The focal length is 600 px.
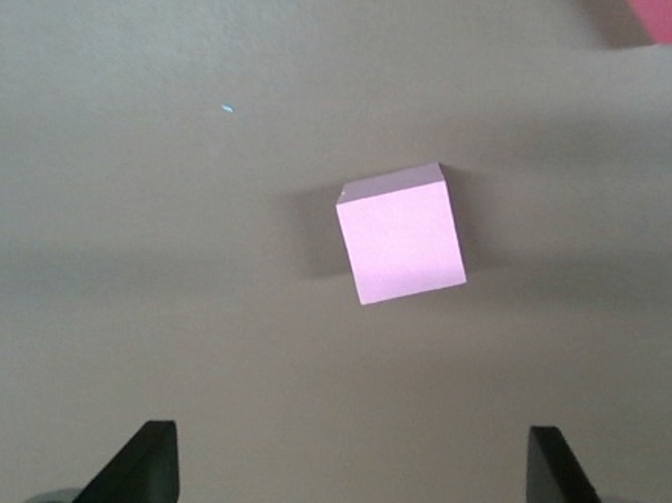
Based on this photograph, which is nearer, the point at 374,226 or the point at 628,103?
the point at 374,226

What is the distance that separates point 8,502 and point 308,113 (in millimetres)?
368

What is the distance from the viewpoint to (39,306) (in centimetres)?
42.3

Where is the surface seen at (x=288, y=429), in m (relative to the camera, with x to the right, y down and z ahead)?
(-0.033, 0.127, 0.435)

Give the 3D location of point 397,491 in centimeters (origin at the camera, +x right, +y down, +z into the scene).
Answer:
(4.6, 17.7, 44.3)

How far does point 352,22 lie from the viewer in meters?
0.351

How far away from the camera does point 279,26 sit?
1.168 feet

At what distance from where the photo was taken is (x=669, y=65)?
341mm

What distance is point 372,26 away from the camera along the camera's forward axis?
35.1 centimetres

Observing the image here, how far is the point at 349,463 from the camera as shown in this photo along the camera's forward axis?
43.9 centimetres

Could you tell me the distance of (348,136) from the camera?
37.1 centimetres

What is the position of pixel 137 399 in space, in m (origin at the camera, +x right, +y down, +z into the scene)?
(-0.139, 0.104, 0.438)

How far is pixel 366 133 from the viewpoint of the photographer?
37.0cm

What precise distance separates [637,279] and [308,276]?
21.9 centimetres

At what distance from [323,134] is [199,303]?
0.143m

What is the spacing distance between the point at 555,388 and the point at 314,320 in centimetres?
17.5

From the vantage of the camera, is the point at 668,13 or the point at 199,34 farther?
the point at 199,34

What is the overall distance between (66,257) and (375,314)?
20.8 cm

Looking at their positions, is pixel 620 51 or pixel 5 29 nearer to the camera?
pixel 620 51

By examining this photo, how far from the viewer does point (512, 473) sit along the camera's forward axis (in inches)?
16.96

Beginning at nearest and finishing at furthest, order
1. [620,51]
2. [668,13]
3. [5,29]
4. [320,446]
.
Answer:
[668,13] → [620,51] → [5,29] → [320,446]

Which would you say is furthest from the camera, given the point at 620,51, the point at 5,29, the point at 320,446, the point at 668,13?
the point at 320,446

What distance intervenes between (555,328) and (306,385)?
17.7 cm
